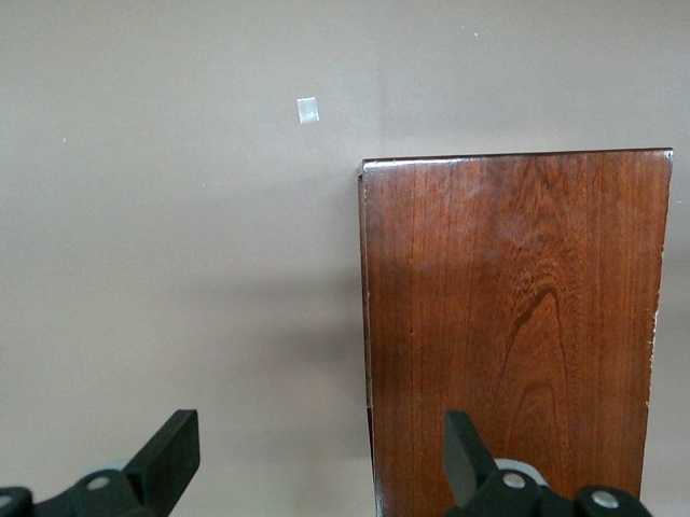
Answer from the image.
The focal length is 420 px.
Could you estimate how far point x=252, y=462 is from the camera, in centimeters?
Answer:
61.4 cm
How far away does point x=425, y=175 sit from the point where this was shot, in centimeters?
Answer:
33.9 cm
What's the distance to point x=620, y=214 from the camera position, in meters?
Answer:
0.349 m
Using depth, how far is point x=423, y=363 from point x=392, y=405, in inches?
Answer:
1.9 in
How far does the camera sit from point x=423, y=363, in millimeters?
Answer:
369 mm
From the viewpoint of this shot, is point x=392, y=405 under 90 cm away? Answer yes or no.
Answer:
yes
